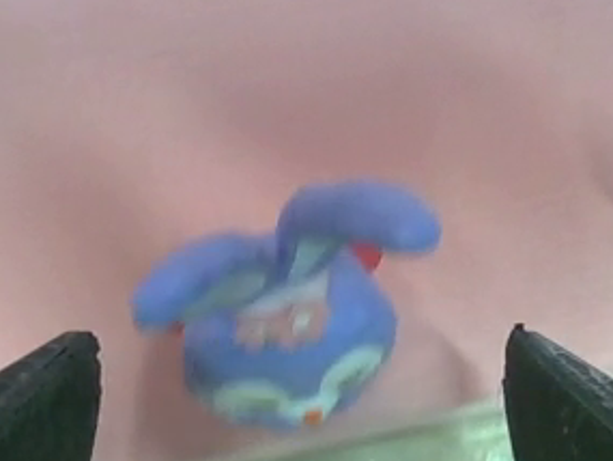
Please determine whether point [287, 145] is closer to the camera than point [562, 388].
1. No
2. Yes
1. No
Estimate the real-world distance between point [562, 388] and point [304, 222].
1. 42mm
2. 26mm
1. 42mm
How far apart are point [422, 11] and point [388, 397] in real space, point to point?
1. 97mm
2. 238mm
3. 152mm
1. 97mm
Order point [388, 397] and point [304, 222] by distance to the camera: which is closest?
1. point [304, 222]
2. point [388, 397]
1. point [304, 222]
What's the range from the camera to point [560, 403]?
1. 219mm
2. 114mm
2. 114mm
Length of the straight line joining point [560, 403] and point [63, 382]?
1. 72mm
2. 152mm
1. 72mm
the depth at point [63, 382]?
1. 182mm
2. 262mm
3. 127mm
3. 127mm
